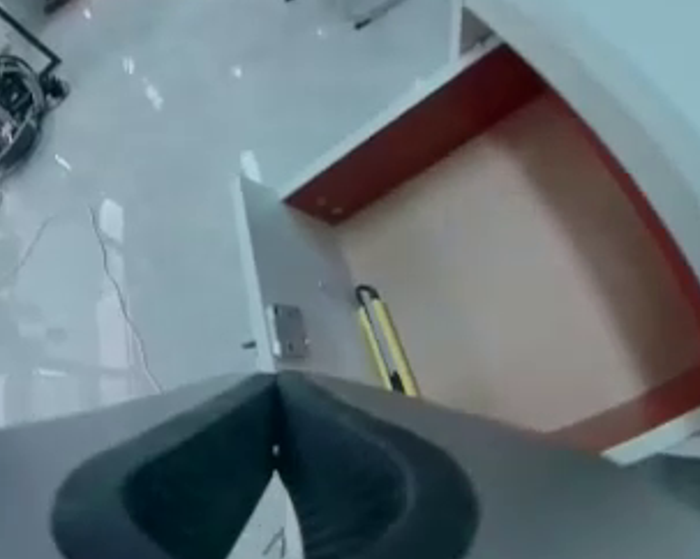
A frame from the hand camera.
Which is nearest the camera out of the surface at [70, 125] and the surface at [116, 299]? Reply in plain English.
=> Of the surface at [70, 125] and the surface at [116, 299], the one in front from the camera's view is the surface at [116, 299].
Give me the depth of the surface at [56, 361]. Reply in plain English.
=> In camera coordinates, the surface at [56, 361] has a depth of 895 mm.
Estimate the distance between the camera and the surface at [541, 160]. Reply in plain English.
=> Along the camera's viewing axis, the surface at [541, 160] is 303 mm out.
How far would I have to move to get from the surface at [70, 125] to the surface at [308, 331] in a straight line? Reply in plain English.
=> Measured point to point, the surface at [70, 125] and the surface at [308, 331] are 1812 mm apart.
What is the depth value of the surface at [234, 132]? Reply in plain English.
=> Measured from the camera, the surface at [234, 132] is 1055 mm away.
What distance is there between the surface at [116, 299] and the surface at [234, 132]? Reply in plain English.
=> Straight-line distance, the surface at [116, 299] to the surface at [234, 132]: 669 mm.
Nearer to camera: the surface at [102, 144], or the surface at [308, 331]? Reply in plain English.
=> In the depth comparison of the surface at [102, 144] and the surface at [308, 331], the closer one is the surface at [308, 331].
